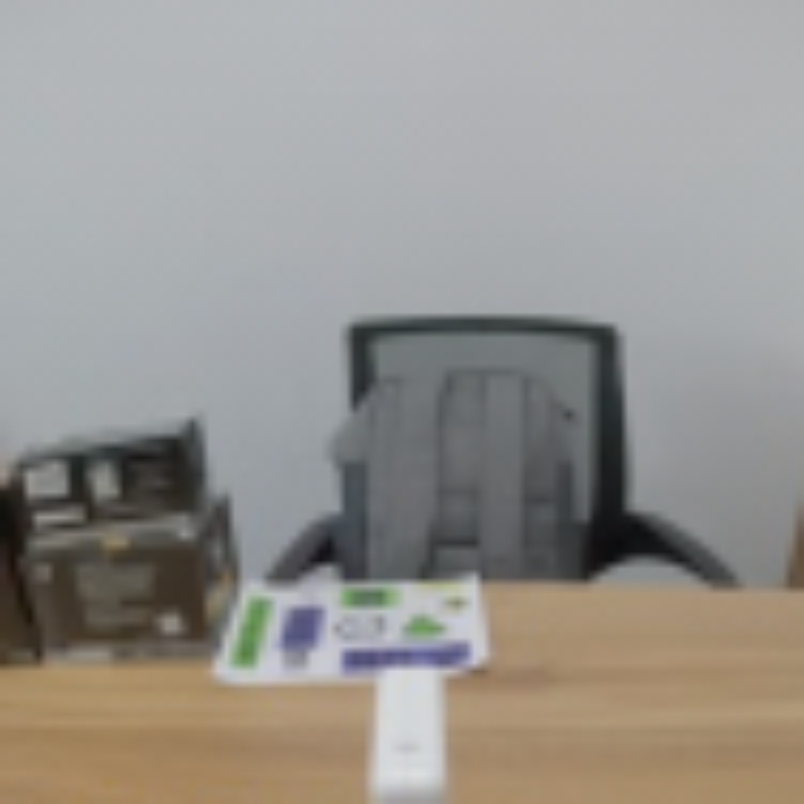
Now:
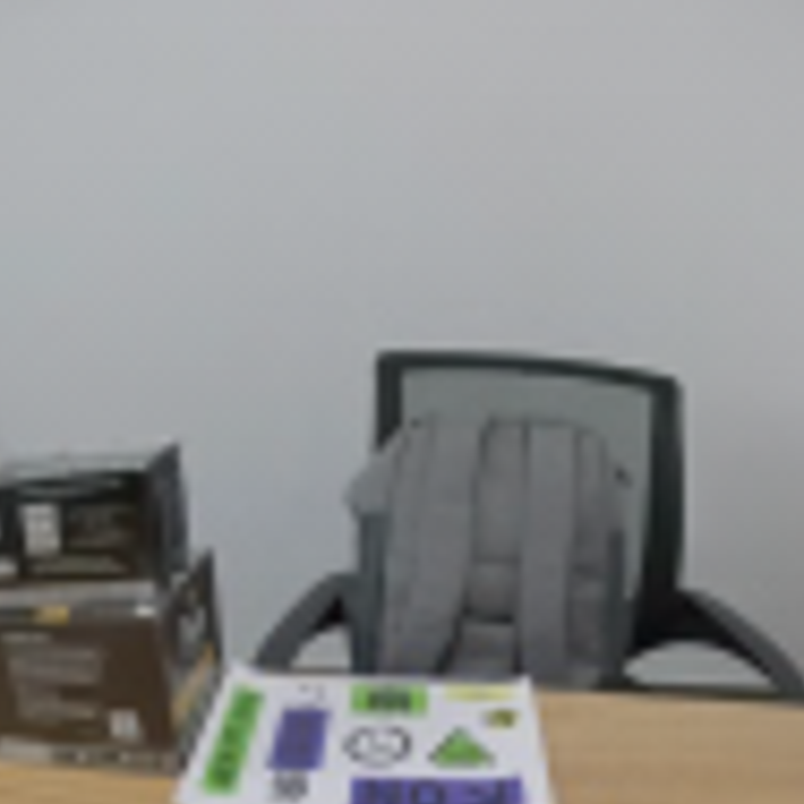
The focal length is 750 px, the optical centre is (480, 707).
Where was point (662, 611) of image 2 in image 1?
[613, 531]
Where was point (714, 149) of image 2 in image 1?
[650, 111]
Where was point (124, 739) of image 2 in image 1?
[170, 634]
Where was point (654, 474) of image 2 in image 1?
[599, 412]
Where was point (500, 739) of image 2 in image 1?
[454, 618]
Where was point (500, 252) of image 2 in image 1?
[456, 220]
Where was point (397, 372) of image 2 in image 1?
[367, 339]
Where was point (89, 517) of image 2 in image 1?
[141, 471]
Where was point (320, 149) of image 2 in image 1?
[284, 139]
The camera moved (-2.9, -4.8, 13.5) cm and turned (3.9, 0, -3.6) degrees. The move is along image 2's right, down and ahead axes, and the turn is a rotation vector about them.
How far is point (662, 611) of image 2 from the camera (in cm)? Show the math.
Same point in image 1: (613, 531)
Lens distortion: small
Corrected for the turn = (613, 531) rotated by (-3.9, 0, 3.6) degrees = (620, 593)
Disparity in x = 620 - 662 = -42 px
Pixels from centre = 620 - 480 = 140 px
Depth = (focal length * move right - pixels from centre * move ahead) / disparity = (750 * (-2.9) - 140 * 13.5) / (-42) = (-2175 - 1890) / (-42) = -4065 / (-42) = 96.8 cm
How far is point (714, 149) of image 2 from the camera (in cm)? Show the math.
Same point in image 1: (650, 111)
Lens distortion: too large to triangulate
Estimated depth: about 110.0 cm
